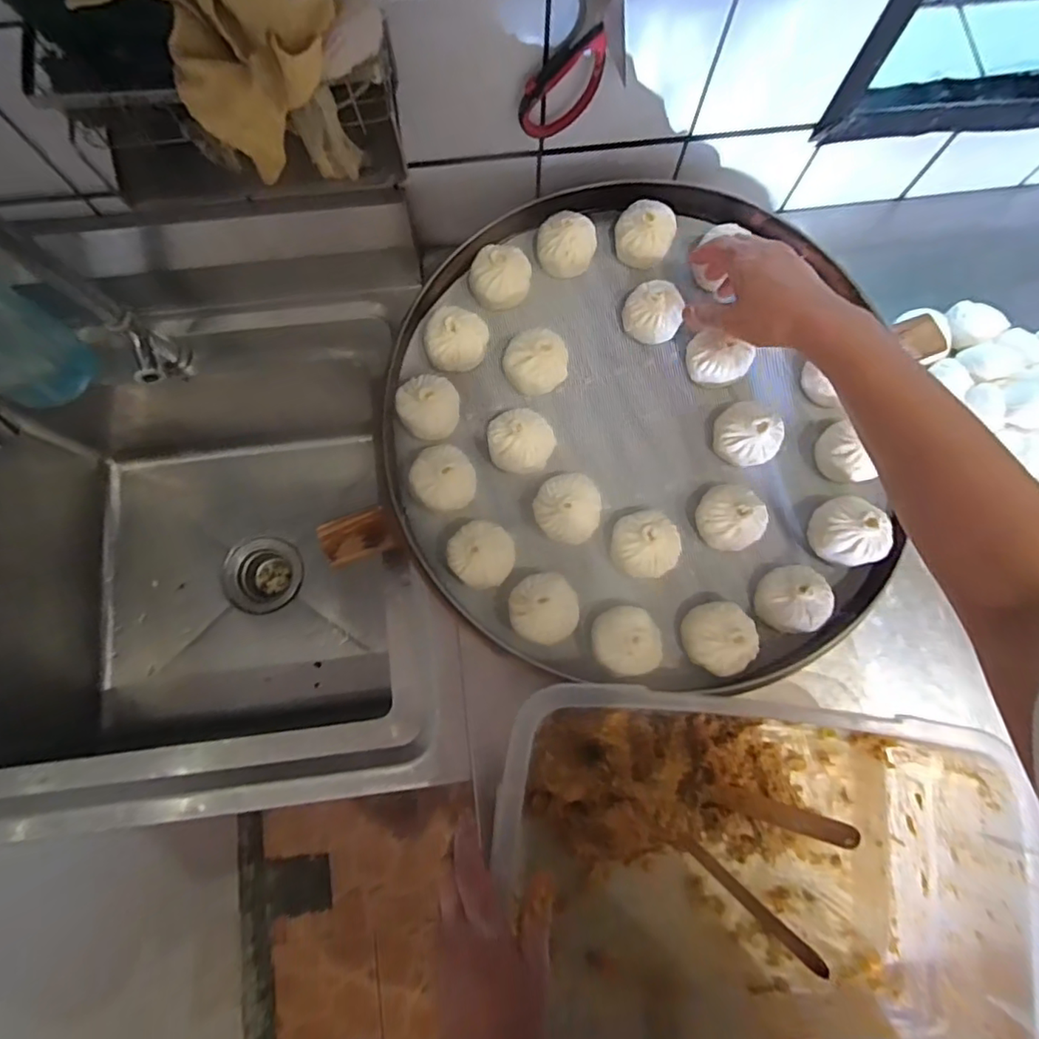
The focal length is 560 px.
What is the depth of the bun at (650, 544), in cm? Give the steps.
Edge pixels: (609, 545), (682, 545)
Actual size ≈ 6.5 cm
Size in the image = 682 - 609 = 73 px
Depth = focal length * actual size / size in the image = 560 * 6.5 / 73 = 49.9 cm
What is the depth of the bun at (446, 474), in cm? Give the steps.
Edge pixels: (408, 478), (477, 478)
Actual size ≈ 6.3 cm
Size in the image = 477 - 408 = 69 px
Depth = focal length * actual size / size in the image = 560 * 6.3 / 69 = 51.1 cm
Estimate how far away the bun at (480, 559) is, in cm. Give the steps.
Edge pixels: (445, 554), (515, 554)
Actual size ≈ 6.3 cm
Size in the image = 515 - 445 = 70 px
Depth = focal length * actual size / size in the image = 560 * 6.3 / 70 = 50.4 cm
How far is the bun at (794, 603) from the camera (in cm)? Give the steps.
Edge pixels: (753, 598), (834, 598)
Actual size ≈ 7.1 cm
Size in the image = 834 - 753 = 81 px
Depth = focal length * actual size / size in the image = 560 * 7.1 / 81 = 49.1 cm
